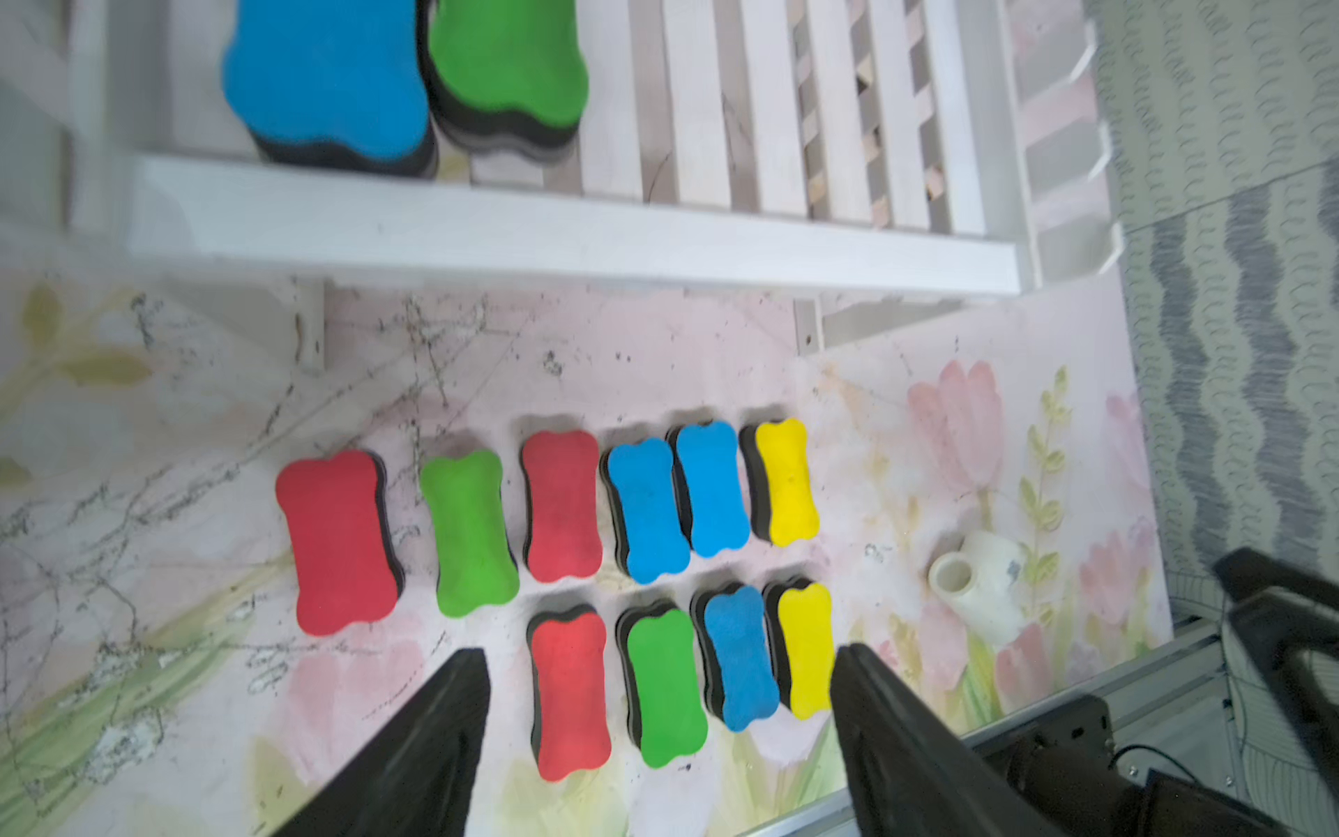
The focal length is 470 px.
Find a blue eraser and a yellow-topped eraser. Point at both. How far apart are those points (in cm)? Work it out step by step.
Blue eraser: at (639, 466), depth ≈ 25.8 cm
Yellow-topped eraser: at (806, 605), depth ≈ 28.7 cm
Offset across the image ≈ 13.1 cm
Depth offset = 28.7 - 25.8 = 2.9 cm
Straight-line distance = sqrt(offset across the image^2 + depth offset^2) = sqrt(13.1^2 + 2.9^2) = 13.4 cm
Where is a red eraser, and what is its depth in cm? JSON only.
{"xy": [351, 577], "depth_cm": 20.4}
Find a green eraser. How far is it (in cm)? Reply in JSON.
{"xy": [462, 483], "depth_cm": 22.3}
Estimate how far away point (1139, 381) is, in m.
0.527
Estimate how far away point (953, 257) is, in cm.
17.8
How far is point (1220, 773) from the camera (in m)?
0.448
